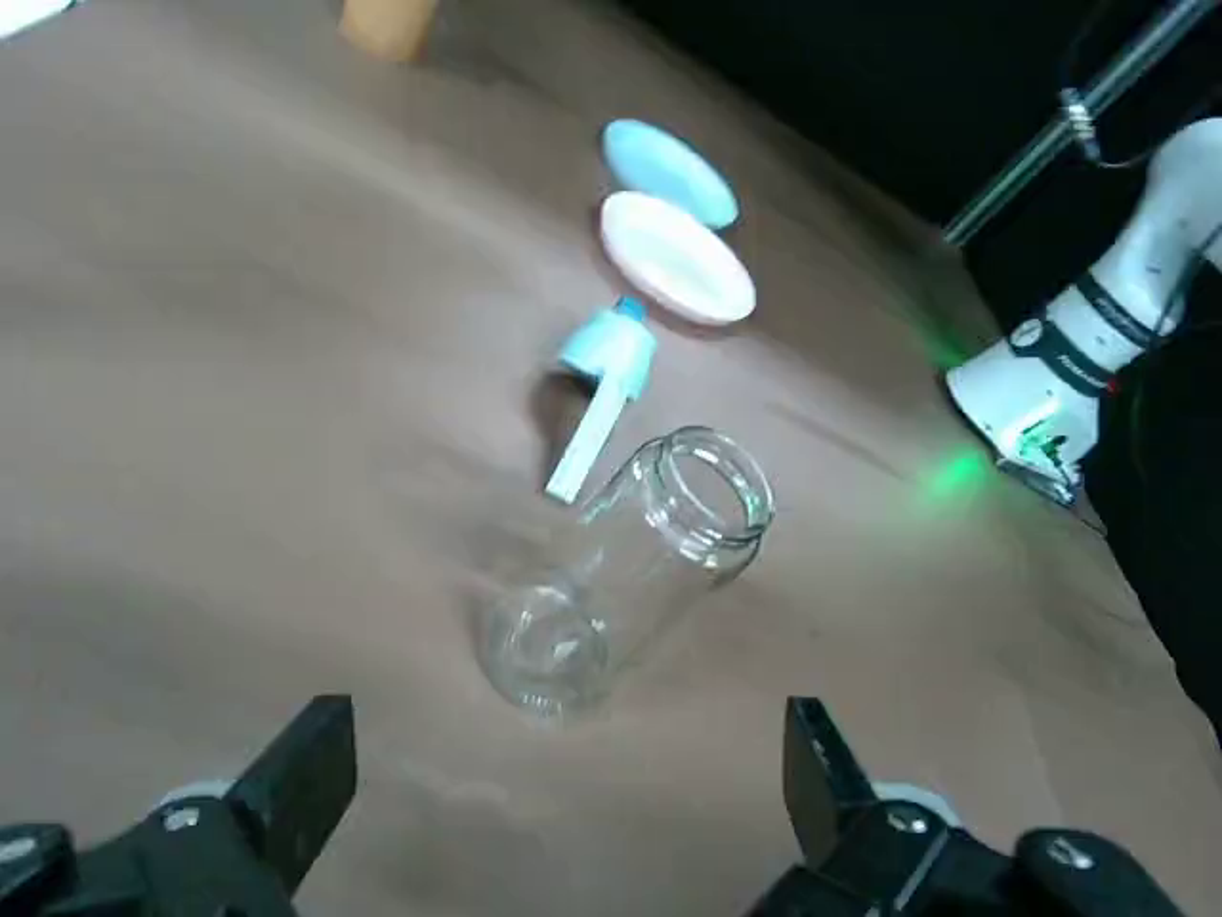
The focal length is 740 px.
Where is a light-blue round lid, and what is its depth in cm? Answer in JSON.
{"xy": [646, 157], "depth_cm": 88.7}
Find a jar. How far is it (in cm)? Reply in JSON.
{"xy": [676, 524], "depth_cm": 30.3}
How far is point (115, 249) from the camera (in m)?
0.42
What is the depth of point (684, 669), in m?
0.46
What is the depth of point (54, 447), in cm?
34.0
